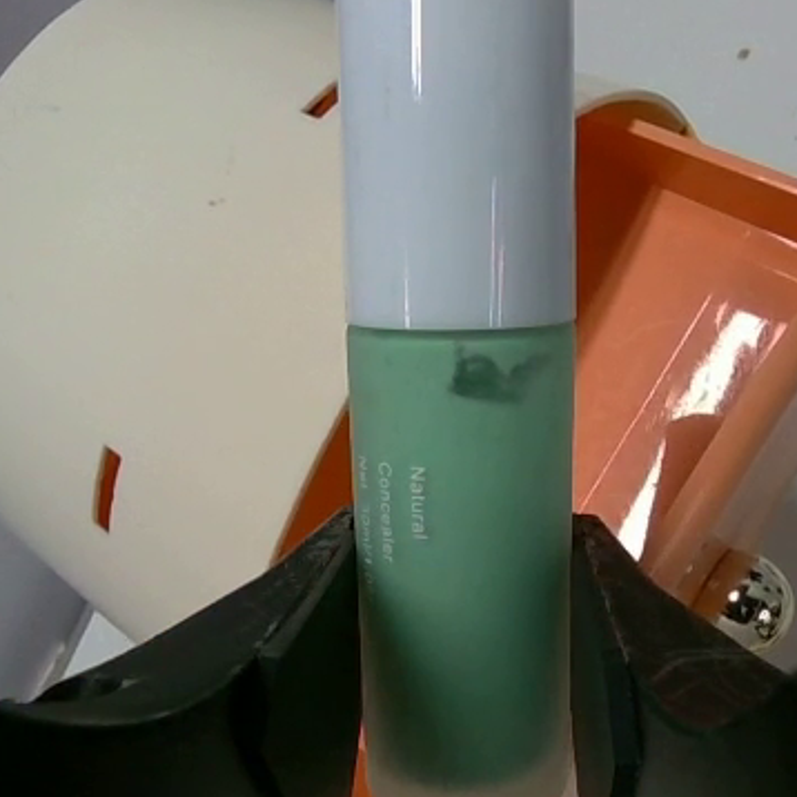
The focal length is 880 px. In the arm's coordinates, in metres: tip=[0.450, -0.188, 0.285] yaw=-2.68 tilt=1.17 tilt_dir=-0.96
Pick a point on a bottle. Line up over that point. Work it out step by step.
Bottle: pixel (457, 12)
Going straight down, the gripper lands at: (470, 531)
Error right in the picture ≈ 0.020 m
Error up in the picture ≈ 0.055 m
Picture right, in the arm's axes = (cos(yaw), sin(yaw)) = (cos(-2.68), sin(-2.68)) = (-0.895, -0.445)
Picture up, in the arm's axes = (-sin(yaw), cos(yaw)) = (0.445, -0.895)
Move = error right × picture right + error up × picture up = 0.020 × (-0.895, -0.445) + 0.055 × (0.445, -0.895) = (0.007, -0.058) m
New position = tip + move = (0.450, -0.188) + (0.007, -0.058) = (0.457, -0.246) m
Length of the move = √(0.007² + (-0.058)²) = 0.058 m
Lined up to begin with (within 0.02 m)? 0.058 ≥ 0.02, so no
